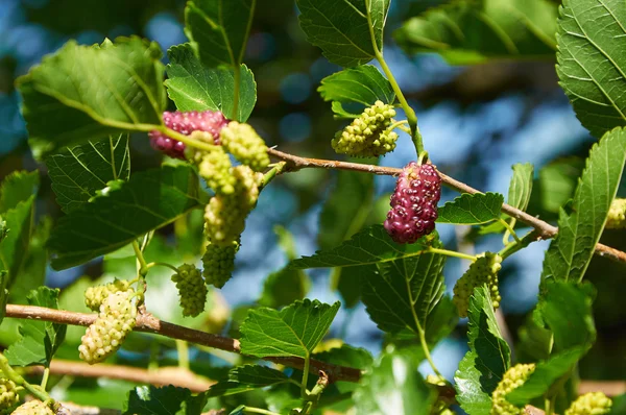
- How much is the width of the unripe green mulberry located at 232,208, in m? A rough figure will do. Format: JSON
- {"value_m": 0.01}
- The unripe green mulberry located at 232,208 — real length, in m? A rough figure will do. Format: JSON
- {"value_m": 0.02}
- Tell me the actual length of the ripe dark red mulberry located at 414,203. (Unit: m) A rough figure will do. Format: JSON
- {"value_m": 0.02}
